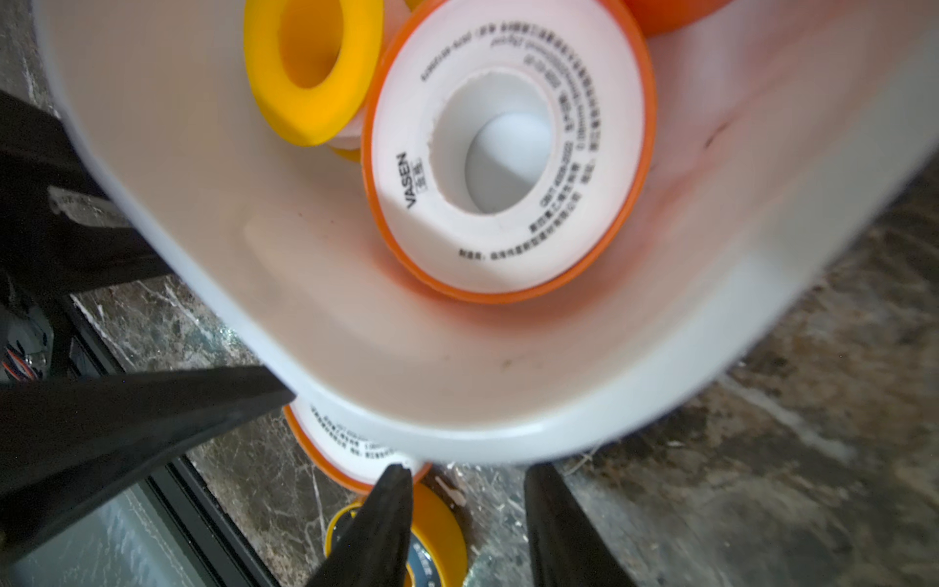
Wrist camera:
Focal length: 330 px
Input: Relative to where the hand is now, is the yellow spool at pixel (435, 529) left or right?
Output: Left
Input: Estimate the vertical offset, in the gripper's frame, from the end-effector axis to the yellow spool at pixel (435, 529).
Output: Down: 1.4in
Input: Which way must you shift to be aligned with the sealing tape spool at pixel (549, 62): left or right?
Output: Right
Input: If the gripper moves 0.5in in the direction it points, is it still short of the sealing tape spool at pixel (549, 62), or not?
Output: Yes
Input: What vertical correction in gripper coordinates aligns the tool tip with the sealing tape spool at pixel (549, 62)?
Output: Up: 3.8in
